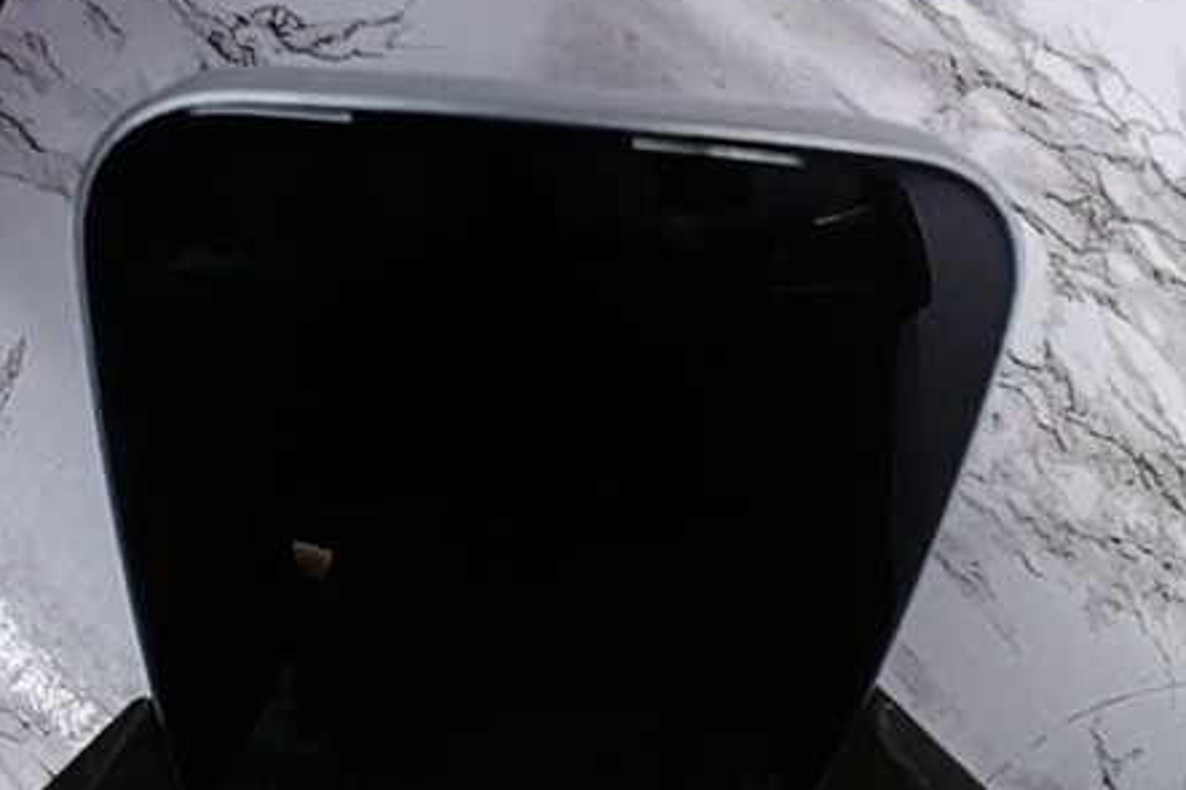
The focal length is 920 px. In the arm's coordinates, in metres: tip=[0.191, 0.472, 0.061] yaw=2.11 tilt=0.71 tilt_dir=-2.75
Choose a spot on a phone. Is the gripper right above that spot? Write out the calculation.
Phone: at (539, 416)
Where the gripper would land: (499, 741)
Gap right in the picture ≈ 0.001 m
Gap up in the picture ≈ 0.034 m
Picture right, in the arm's axes = (cos(yaw), sin(yaw)) = (cos(2.11), sin(2.11)) = (-0.513, 0.858)
Picture up, in the arm's axes = (-sin(yaw), cos(yaw)) = (-0.858, -0.513)
Move = gap right × picture right + gap up × picture up = 0.001 × (-0.513, 0.858) + 0.034 × (-0.858, -0.513) = (-0.030, -0.017) m
New position = tip + move = (0.191, 0.472) + (-0.030, -0.017) = (0.161, 0.455) m
Distance to move = √((-0.030)² + (-0.017)²) = 0.034 m
Lined up (within 0.02 m)? 0.034 ≥ 0.02, so no
